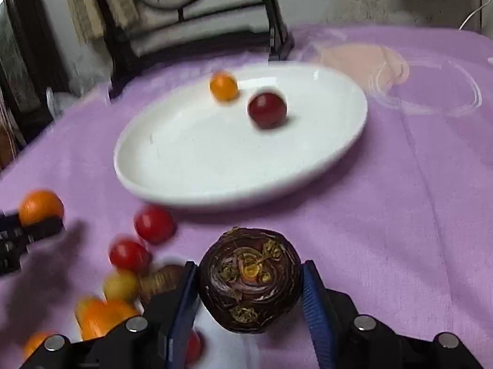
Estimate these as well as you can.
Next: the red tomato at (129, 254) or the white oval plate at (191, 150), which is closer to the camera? the red tomato
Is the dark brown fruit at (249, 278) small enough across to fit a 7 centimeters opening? yes
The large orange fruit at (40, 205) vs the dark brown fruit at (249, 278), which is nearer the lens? the dark brown fruit
